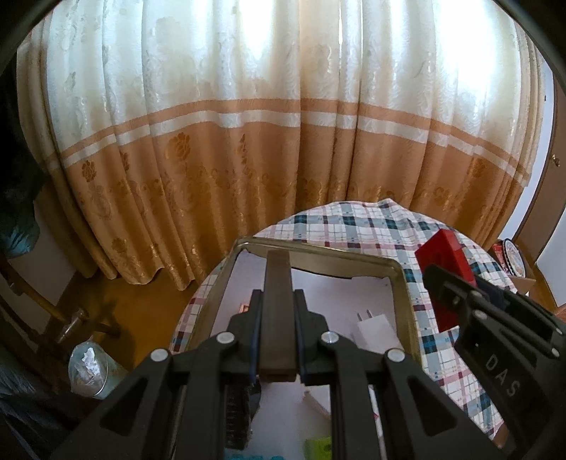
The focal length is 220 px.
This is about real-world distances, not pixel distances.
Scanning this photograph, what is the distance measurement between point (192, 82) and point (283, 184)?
0.373m

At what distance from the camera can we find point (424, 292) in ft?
0.806

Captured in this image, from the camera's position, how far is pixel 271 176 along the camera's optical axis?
0.561 metres

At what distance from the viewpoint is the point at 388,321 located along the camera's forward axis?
0.206 m

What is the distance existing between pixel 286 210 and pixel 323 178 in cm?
13.4

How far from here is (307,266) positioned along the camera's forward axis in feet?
0.848

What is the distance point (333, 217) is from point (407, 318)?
0.207 metres

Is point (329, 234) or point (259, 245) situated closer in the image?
point (259, 245)

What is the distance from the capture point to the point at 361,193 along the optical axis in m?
0.515

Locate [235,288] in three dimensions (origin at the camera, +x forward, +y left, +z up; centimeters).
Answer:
(22.9, 4.5, -5.0)

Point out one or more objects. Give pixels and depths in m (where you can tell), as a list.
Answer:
- glass jar (90, 368)
- dark brown bar (278, 301): 0.103 m
- green brick (318, 448)
- metal tray (401, 283): 0.210 m
- white charger (374, 327): 0.186 m

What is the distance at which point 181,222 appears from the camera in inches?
24.49

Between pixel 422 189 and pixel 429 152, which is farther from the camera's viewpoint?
pixel 422 189

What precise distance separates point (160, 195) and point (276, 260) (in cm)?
61.9

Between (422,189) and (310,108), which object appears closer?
(310,108)

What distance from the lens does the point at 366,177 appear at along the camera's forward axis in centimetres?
49.1

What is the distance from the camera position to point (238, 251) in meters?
0.252

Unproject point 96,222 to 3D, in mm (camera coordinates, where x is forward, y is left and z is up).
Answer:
(631, 713, 78)
